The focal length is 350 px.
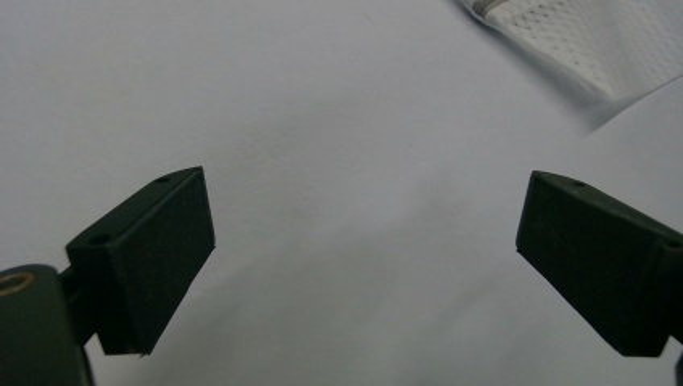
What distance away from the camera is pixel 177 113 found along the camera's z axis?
15.7 cm

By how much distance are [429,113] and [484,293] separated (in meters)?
0.085

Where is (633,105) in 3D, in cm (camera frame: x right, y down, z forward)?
(15.5, -4.6, 18.2)

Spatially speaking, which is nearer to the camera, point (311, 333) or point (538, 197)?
point (538, 197)

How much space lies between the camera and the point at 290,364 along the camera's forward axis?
0.372ft

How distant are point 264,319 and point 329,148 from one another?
7.5 centimetres

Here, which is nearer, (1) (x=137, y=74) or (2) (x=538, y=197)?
(2) (x=538, y=197)

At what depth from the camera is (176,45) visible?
0.177 meters

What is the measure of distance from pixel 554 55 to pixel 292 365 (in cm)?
20.2

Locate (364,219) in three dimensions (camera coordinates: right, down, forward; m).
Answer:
(0.010, 0.011, 0.139)

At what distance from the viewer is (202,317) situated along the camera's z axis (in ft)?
0.385

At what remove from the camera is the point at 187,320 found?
11.6 centimetres

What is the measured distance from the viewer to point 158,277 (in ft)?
0.239

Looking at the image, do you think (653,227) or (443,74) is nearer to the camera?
(653,227)

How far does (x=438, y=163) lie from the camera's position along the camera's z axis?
0.154 metres

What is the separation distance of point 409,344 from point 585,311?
0.193 ft

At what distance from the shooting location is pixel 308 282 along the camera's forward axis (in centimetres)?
12.6

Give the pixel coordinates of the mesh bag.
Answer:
(588, 41)
